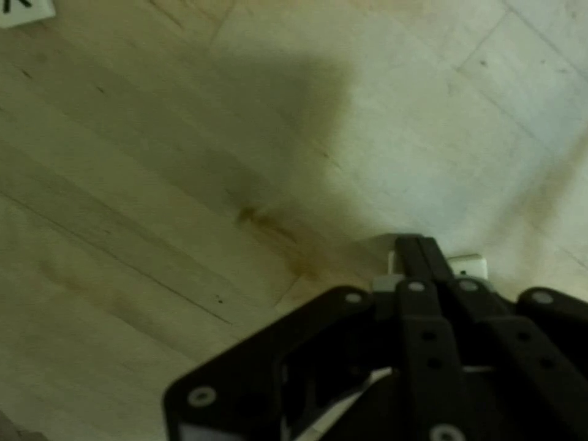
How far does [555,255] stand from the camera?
165mm

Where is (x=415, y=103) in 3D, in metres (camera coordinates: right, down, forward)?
(0.041, -0.039, 0.148)

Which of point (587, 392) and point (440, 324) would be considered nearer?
point (587, 392)

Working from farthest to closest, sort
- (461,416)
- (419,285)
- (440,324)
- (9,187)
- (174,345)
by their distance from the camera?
(174,345) → (9,187) → (419,285) → (440,324) → (461,416)

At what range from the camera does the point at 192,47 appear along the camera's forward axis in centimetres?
15.1

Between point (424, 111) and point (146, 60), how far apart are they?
9.4 cm

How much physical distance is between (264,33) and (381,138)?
2.03 inches

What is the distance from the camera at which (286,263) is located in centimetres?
18.1

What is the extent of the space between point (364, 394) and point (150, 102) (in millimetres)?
122

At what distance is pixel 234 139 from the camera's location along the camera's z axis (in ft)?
0.532

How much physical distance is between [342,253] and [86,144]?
103 mm

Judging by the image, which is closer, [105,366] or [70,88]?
[70,88]

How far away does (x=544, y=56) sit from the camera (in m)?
0.137

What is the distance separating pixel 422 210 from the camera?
0.164 meters

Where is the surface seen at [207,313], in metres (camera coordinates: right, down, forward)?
(-0.036, 0.040, 0.197)

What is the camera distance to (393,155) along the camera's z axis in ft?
0.515

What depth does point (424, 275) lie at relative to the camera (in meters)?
0.133

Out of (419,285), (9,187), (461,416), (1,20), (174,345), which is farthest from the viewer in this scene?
(174,345)

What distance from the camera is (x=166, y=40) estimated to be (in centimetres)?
15.1

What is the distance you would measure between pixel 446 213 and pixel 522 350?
0.081 meters

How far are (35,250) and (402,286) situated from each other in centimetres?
15.2

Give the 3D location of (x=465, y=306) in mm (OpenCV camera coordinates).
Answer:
(45, 22, 114)

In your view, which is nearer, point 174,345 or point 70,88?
point 70,88
